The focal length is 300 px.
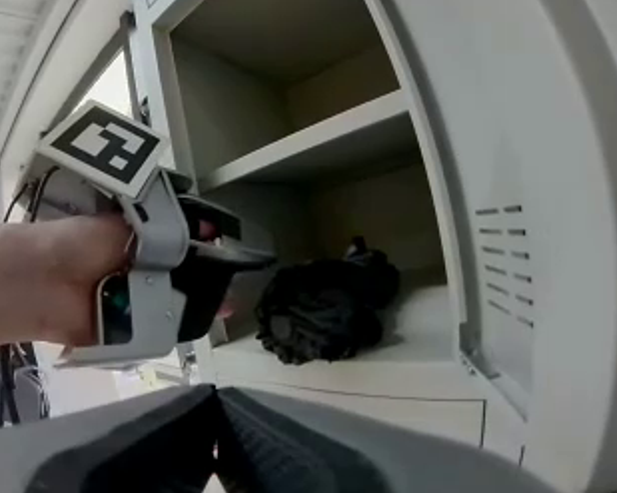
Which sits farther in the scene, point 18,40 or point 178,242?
point 18,40

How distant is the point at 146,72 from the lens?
0.317 meters

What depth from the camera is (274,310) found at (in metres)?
0.253

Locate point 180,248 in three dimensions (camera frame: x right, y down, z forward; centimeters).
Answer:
(-6.7, 0.1, 15.1)

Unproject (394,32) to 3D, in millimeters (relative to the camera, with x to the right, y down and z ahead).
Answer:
(70, -150, 199)

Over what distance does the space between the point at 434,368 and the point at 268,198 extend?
0.361m

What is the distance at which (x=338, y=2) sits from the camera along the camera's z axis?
0.392 m

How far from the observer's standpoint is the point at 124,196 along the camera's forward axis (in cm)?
13.2

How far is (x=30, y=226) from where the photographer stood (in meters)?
0.109

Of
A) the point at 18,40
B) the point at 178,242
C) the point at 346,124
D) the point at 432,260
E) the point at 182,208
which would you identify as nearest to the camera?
the point at 178,242

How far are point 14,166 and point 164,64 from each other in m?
4.062

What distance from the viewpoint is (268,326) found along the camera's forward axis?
259mm

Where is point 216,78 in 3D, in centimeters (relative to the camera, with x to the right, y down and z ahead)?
(-12.8, -26.1, 41.5)

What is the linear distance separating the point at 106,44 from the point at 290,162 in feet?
7.117

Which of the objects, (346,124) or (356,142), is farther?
(356,142)

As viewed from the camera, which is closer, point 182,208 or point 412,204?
point 182,208

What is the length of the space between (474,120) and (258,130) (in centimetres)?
39.5

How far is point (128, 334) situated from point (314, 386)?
0.187m

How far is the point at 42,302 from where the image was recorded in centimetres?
10.9

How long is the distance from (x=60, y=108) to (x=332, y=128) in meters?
2.976

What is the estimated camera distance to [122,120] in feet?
0.511

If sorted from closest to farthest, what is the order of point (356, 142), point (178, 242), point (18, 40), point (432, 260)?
point (178, 242) < point (356, 142) < point (432, 260) < point (18, 40)

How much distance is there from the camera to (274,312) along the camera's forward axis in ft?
0.831
